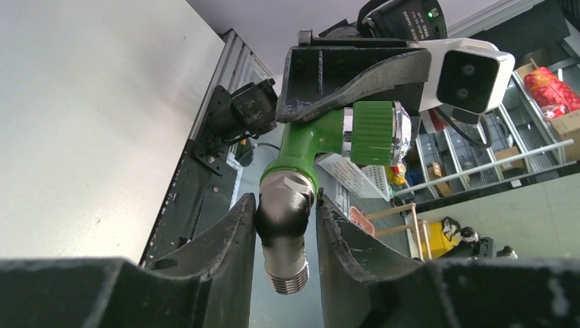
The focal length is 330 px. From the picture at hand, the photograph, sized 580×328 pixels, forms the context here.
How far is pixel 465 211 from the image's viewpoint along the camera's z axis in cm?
407.7

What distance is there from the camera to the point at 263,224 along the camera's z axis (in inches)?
4.92

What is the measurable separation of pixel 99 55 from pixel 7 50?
0.375ft

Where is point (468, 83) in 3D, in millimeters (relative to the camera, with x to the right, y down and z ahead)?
(131, -59, 236)

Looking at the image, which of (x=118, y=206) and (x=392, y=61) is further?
(x=118, y=206)

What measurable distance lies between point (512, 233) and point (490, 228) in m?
0.24

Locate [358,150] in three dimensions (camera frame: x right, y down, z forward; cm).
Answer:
(3.7, -0.7, 17.7)

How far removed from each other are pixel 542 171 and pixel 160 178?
4432 mm

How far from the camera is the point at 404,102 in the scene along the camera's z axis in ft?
0.80

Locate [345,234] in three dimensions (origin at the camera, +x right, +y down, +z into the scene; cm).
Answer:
(1.6, 2.0, 9.4)

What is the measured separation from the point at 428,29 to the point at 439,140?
14.369ft

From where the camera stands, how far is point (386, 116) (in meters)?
0.17

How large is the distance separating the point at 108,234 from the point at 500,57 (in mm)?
443

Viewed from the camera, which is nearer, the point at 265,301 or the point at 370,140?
the point at 370,140

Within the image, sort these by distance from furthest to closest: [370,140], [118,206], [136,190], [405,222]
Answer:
1. [405,222]
2. [136,190]
3. [118,206]
4. [370,140]

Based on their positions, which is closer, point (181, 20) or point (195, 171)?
point (195, 171)

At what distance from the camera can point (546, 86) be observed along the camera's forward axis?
3691 mm

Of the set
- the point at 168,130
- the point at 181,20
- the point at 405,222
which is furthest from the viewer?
the point at 405,222

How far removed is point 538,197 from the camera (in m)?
3.74

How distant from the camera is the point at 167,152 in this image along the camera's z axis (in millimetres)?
522

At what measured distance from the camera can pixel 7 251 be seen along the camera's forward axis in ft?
1.05

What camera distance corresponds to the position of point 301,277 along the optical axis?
0.14 metres

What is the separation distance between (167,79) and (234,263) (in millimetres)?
564
